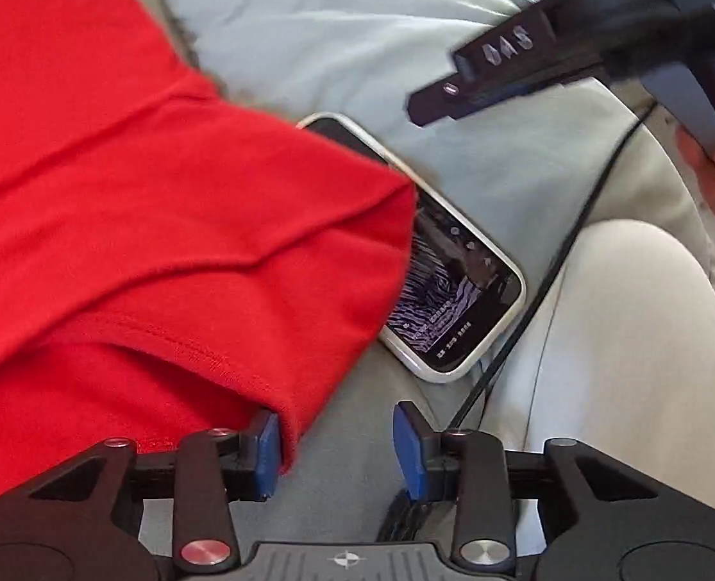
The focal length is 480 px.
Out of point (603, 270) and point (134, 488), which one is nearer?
point (134, 488)

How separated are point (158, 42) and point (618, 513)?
414 millimetres

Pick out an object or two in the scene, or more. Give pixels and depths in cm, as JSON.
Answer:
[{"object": "white-cased smartphone", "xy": [462, 291], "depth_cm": 24.8}]

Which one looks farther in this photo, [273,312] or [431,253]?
[431,253]

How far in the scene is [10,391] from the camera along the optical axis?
0.484 feet

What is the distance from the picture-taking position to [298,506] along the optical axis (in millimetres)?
172

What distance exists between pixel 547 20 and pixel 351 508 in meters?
0.194

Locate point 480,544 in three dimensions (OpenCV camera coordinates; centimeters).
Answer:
(1.8, 3.7, 6.2)

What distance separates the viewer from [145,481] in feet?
0.282

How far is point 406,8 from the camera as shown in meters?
0.335

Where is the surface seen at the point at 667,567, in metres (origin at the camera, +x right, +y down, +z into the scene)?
(0.044, 0.039, 0.049)

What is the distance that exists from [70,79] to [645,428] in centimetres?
42.1

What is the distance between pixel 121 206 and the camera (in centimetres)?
21.2

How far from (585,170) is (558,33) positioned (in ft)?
0.555

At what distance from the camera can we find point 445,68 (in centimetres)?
30.4

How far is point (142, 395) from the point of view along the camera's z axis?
165 millimetres

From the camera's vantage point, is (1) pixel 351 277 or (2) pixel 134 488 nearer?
(2) pixel 134 488

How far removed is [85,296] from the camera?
0.175 metres
